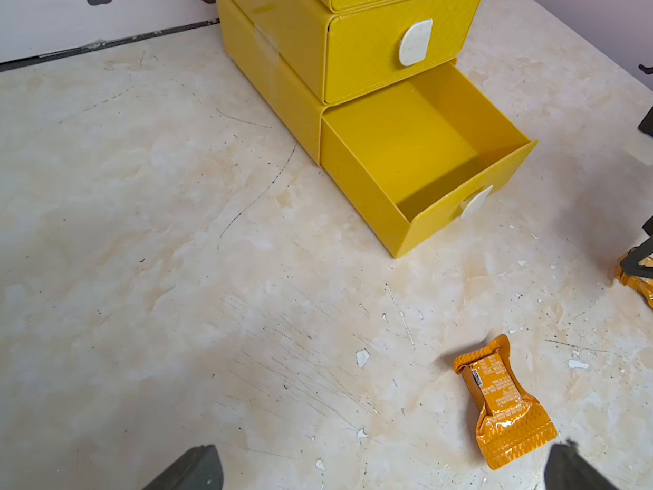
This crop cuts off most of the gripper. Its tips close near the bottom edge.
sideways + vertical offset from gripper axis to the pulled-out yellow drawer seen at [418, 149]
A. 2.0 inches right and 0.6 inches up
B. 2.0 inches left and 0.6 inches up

A

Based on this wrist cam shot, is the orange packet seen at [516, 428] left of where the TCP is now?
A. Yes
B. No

B

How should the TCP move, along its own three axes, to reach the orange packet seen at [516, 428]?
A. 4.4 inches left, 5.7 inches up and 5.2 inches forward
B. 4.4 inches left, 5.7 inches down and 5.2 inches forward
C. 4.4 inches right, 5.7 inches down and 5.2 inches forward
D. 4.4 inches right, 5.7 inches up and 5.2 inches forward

C

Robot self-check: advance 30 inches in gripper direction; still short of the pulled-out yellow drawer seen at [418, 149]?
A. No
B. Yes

A

